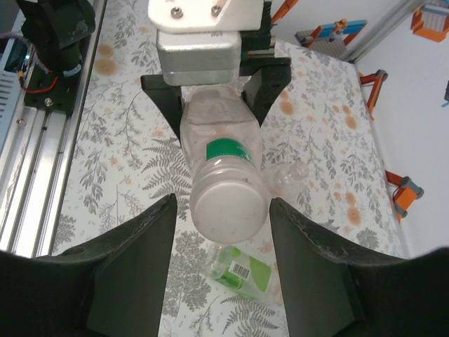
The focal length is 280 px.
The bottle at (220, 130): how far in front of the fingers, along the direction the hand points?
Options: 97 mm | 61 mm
61 mm
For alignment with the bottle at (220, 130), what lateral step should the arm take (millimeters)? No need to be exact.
Left: 2 mm
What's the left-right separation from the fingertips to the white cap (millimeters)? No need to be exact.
Right: 4 mm
